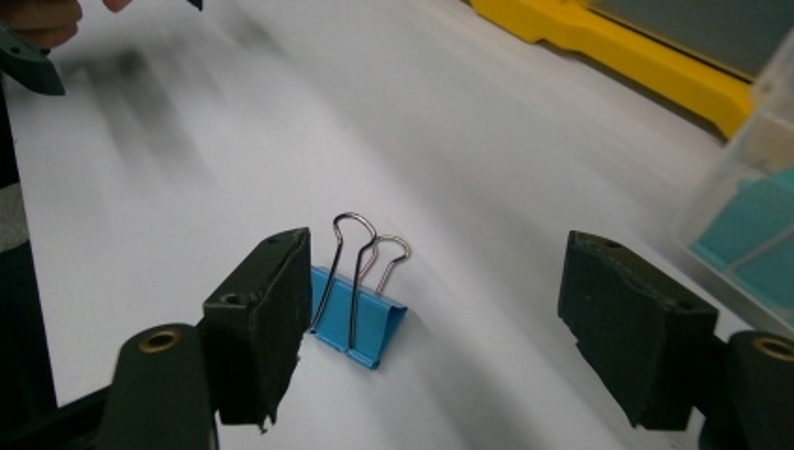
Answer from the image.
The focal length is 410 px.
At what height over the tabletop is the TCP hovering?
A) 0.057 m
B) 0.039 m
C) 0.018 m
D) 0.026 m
A

